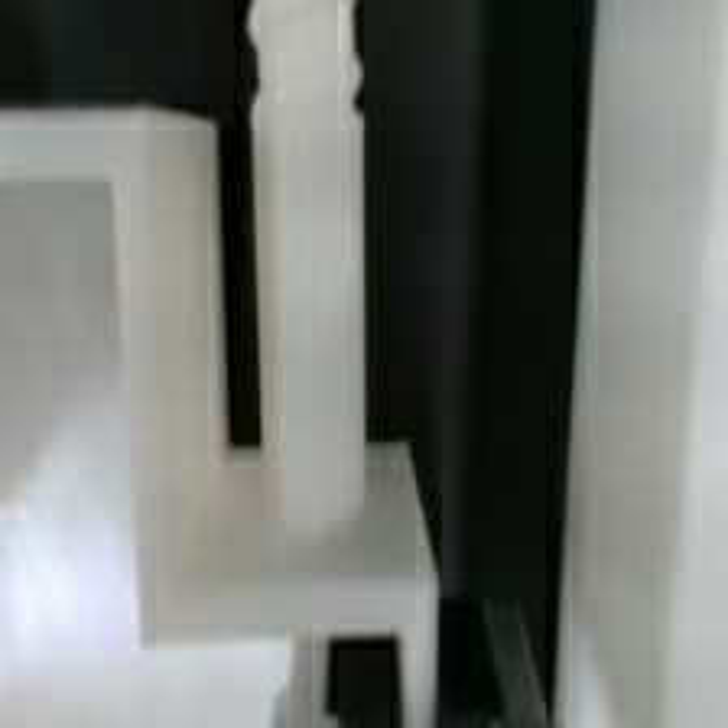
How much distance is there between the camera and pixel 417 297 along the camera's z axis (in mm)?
87

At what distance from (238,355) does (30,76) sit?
0.132ft

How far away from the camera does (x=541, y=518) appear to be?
0.090 m

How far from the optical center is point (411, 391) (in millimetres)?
88

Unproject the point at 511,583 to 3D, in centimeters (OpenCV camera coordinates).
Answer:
(2.5, 2.2, 9.1)

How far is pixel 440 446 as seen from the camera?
9.0cm

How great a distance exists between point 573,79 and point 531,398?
30 mm

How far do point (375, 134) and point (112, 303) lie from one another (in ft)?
0.140

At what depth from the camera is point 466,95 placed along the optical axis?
8.3 centimetres

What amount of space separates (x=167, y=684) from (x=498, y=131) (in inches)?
2.92

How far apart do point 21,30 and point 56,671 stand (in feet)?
0.187

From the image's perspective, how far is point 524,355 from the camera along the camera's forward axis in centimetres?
8.9

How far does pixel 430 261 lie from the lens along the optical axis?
0.282 feet

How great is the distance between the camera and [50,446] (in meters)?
0.079

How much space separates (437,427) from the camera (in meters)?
0.089

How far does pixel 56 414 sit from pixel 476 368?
0.067m

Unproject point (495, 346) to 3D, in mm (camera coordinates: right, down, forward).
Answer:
(22, -1, 88)

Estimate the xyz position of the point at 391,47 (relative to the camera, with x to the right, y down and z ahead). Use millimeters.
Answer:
(4, -28, 81)
